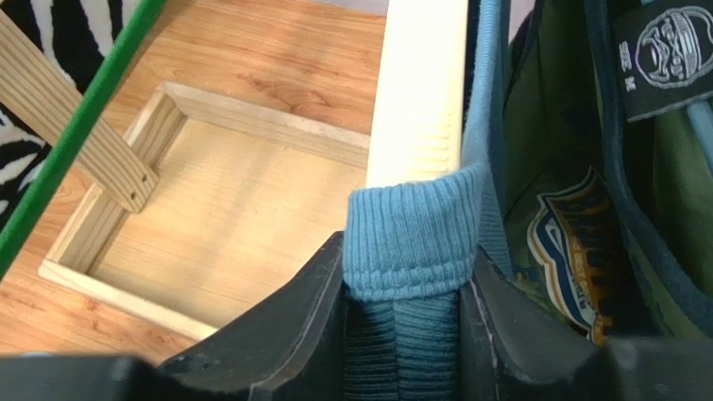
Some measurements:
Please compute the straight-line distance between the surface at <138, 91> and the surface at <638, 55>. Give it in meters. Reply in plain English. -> The surface at <638, 55> lies at a distance from the surface at <138, 91> of about 0.667 meters.
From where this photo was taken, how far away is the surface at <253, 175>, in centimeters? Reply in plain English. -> The surface at <253, 175> sits 66.1 centimeters from the camera.
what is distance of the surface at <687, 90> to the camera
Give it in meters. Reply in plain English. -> The surface at <687, 90> lies at roughly 0.177 meters from the camera.
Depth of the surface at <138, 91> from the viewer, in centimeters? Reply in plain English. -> The camera is separated from the surface at <138, 91> by 75.1 centimeters.
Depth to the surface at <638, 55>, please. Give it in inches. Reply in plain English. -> The camera is separated from the surface at <638, 55> by 7.6 inches.
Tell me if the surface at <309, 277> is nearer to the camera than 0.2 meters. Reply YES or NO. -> YES
